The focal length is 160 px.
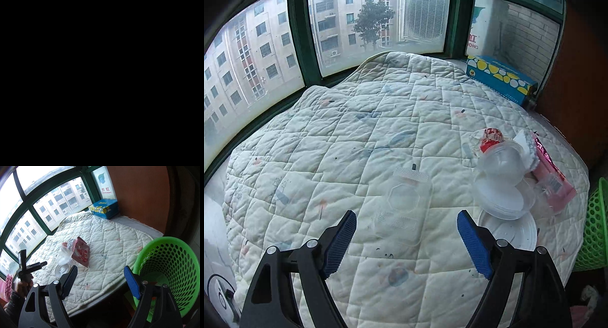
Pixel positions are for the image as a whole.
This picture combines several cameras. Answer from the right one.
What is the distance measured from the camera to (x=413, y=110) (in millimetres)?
293

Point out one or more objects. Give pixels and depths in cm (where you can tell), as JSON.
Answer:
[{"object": "blue tissue box", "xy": [499, 76], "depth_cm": 33.0}, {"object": "flat clear plastic blister pack", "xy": [404, 207]}, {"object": "pink snack packet", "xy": [552, 176]}, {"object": "white quilt", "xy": [346, 141], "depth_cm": 24.3}, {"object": "red-and-white wrapper", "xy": [491, 139], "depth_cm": 18.4}, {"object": "window", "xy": [255, 63]}]

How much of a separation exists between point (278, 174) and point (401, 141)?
0.732ft

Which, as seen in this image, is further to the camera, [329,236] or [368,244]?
[368,244]

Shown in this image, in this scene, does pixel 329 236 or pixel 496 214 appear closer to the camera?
pixel 329 236

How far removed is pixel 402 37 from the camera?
0.426m

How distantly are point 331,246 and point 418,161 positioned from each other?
0.570 ft

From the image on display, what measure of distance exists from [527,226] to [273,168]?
1.378 ft

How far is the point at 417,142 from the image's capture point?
245 mm

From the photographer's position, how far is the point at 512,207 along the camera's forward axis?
15.9 centimetres

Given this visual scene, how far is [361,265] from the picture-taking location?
0.474 ft

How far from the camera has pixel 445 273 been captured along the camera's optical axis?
0.464 ft

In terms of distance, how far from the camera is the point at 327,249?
67 millimetres

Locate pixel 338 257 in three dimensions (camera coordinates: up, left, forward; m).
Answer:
(-0.050, 0.039, 0.074)

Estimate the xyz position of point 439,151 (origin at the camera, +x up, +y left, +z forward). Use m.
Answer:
(0.030, -0.052, 0.234)

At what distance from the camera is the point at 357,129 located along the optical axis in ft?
0.854

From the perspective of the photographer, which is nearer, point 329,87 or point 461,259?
point 461,259

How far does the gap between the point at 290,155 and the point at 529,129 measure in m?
0.529
